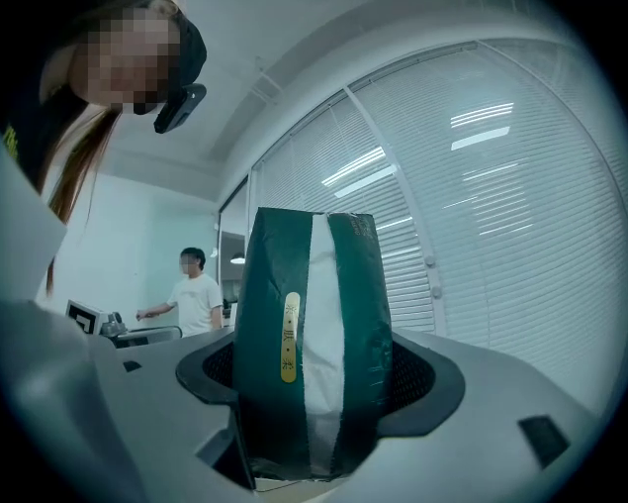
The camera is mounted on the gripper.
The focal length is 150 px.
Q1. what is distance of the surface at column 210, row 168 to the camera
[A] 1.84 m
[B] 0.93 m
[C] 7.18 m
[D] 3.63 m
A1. A

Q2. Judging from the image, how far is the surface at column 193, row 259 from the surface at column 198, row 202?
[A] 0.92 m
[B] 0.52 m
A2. A

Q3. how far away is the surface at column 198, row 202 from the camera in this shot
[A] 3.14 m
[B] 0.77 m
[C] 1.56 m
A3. C

